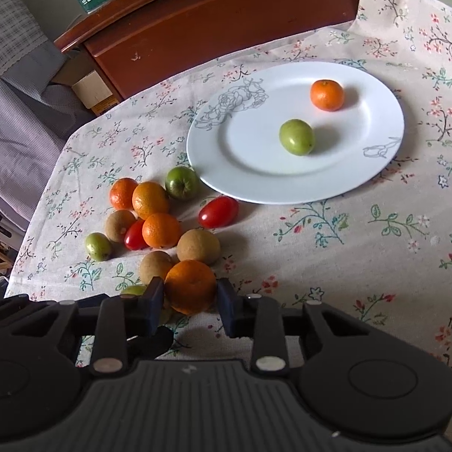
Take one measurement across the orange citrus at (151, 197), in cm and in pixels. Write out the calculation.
Real size ~ 3.1 cm
Opposite edges: (132, 204), (166, 193)
Size in the image = sqrt((166 - 132)**2 + (204 - 193)**2) = 36 px
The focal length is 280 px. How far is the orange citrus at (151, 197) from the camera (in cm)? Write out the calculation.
Distance = focal length * real size / size in the image = 280 * 3.1 / 36 = 24.1 cm
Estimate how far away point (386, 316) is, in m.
0.119
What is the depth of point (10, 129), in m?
0.510
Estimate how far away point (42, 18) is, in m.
0.588
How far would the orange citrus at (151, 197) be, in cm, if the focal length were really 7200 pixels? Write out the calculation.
Distance = focal length * real size / size in the image = 7200 * 3.1 / 36 = 620.0 cm
